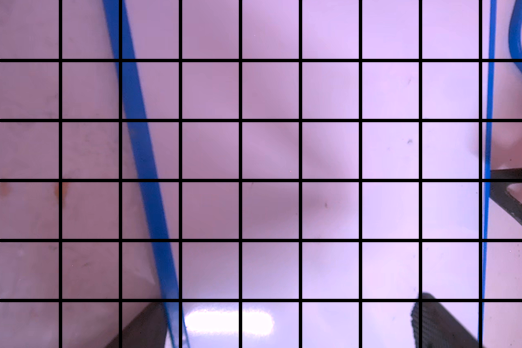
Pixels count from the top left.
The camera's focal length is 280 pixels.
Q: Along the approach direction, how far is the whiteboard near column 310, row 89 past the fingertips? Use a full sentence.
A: The fingertips would come level with the whiteboard near column 310, row 89 after a forward move of 2.1 in.
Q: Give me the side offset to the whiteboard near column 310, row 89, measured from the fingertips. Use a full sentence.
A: The sideways correction needed to align the end effector with the whiteboard near column 310, row 89 is 0.5 in right.
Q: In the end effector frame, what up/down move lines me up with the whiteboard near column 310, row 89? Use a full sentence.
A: In the tool frame, the up-or-down offset from the tool line to the whiteboard near column 310, row 89 is 2.4 in up.
